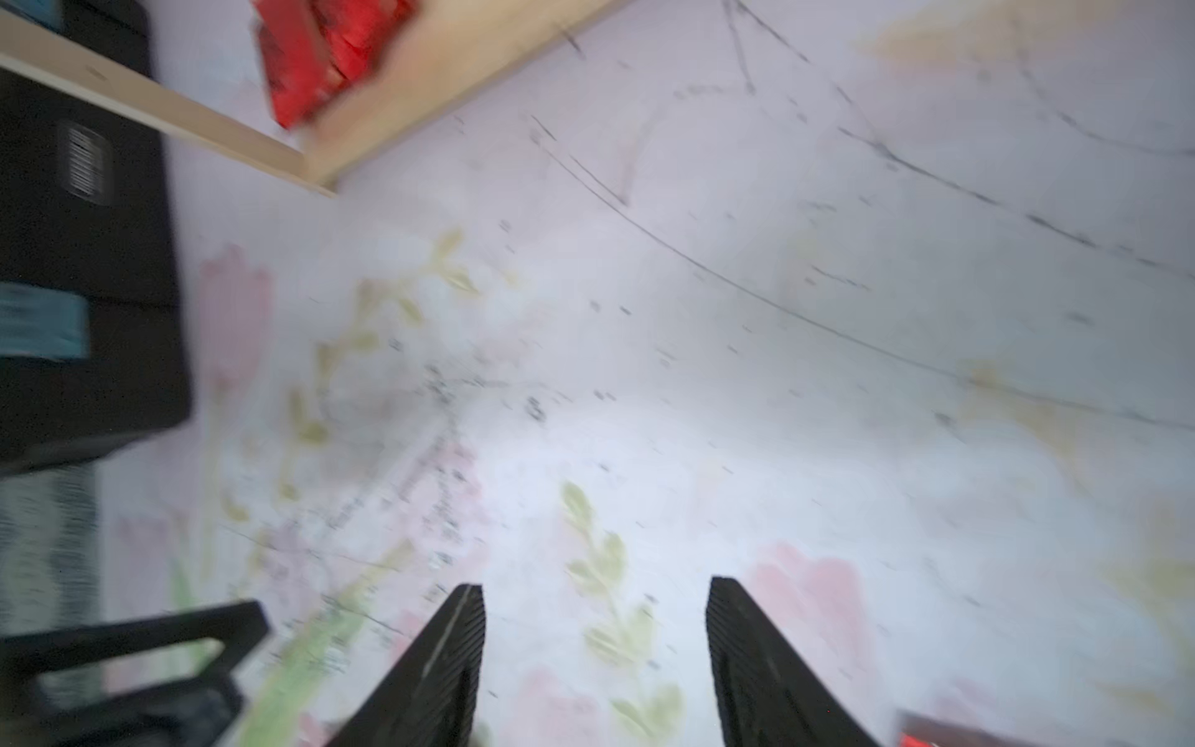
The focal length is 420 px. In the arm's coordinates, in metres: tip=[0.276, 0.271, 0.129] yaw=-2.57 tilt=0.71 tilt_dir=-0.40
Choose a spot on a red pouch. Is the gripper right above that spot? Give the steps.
Red pouch: at (304, 79)
Going straight down, the gripper lands at: (697, 507)
Offset right in the image ≈ -0.211 m
Offset up in the image ≈ 0.221 m
Image right, in the arm's axes = (cos(yaw), sin(yaw)) = (cos(-2.57), sin(-2.57)) = (-0.841, -0.541)
Image up, in the arm's axes = (-sin(yaw), cos(yaw)) = (0.541, -0.841)
Move = offset right * image right + offset up * image up = -0.211 * (-0.841, -0.541) + 0.221 * (0.541, -0.841) = (0.297, -0.072) m
Target = tip + move = (0.276, 0.271) + (0.297, -0.072) = (0.573, 0.199) m
Length of the move = sqrt(0.297^2 + (-0.072)^2) = 0.306 m
Lined up (within 0.02 m)? 0.306 >= 0.02, so no
